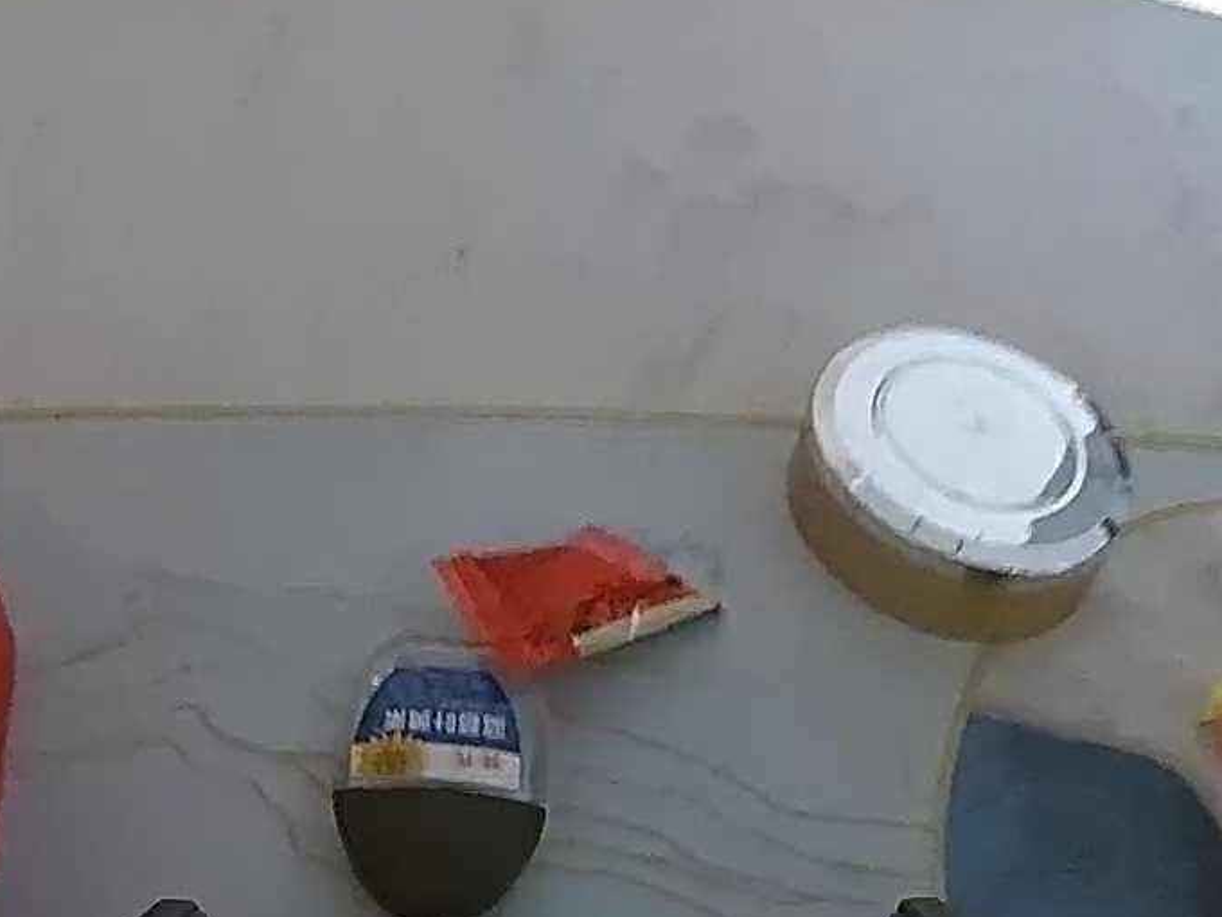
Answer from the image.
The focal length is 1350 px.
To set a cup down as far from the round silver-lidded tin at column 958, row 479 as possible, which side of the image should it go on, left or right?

left

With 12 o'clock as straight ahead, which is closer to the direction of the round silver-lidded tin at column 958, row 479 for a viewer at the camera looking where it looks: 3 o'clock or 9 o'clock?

3 o'clock

